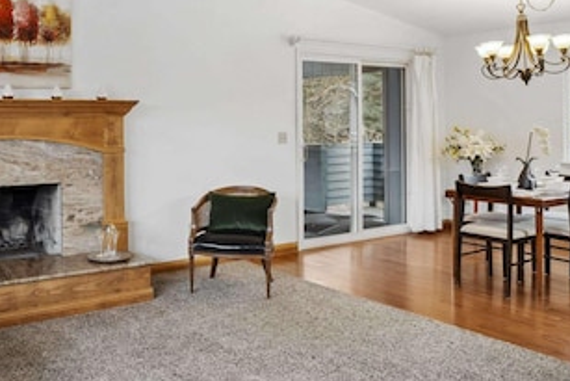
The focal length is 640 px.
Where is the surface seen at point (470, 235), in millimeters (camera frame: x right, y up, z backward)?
(1383, -325, -5278)

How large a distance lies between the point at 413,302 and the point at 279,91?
231cm

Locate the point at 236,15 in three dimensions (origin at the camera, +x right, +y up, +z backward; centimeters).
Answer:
(-44, 156, -565)

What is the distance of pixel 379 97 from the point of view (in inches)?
283

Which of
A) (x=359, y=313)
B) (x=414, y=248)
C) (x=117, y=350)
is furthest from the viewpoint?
(x=414, y=248)

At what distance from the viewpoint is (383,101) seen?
7232mm

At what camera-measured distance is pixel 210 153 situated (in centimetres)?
558

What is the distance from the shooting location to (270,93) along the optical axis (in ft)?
19.6

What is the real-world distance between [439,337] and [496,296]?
1.14 m

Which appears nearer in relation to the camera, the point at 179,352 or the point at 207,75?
the point at 179,352

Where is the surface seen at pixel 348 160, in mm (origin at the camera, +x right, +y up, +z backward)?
(622, 321, -6862)

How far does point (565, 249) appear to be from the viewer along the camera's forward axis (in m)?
6.07

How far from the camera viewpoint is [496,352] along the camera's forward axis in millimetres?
3777

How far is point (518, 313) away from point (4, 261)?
11.6 feet

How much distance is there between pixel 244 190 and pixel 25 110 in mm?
1907

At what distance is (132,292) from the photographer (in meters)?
4.50

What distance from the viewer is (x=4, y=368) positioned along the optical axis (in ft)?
10.5

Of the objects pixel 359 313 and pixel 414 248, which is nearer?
pixel 359 313

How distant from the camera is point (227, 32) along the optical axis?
561 centimetres

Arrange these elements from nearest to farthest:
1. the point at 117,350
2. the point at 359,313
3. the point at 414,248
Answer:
1. the point at 117,350
2. the point at 359,313
3. the point at 414,248

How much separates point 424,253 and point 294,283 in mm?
1771

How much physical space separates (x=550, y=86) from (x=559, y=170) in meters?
0.83

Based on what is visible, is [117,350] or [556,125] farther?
[556,125]
